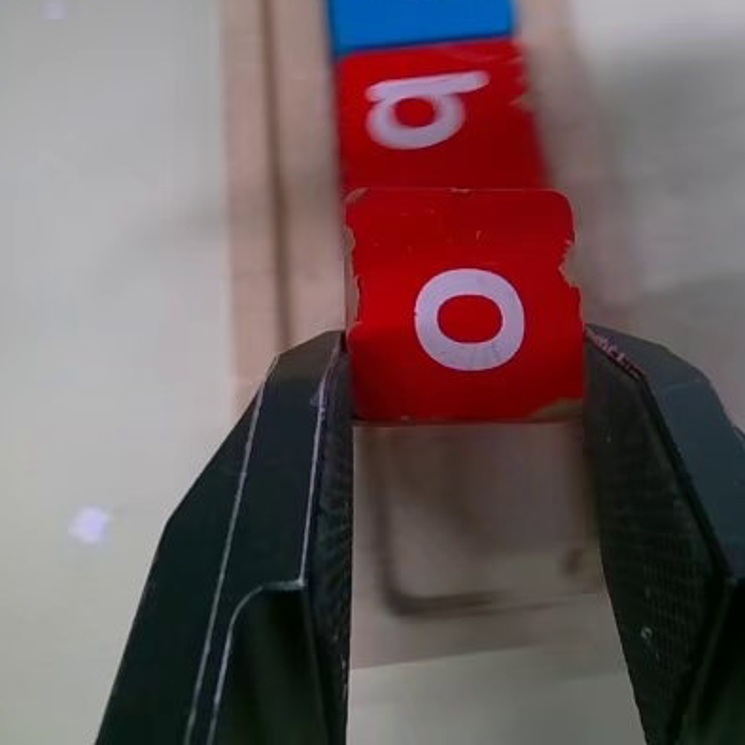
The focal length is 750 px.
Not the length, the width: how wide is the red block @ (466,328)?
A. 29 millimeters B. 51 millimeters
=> A
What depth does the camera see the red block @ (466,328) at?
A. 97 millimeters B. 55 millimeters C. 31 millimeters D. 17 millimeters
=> A
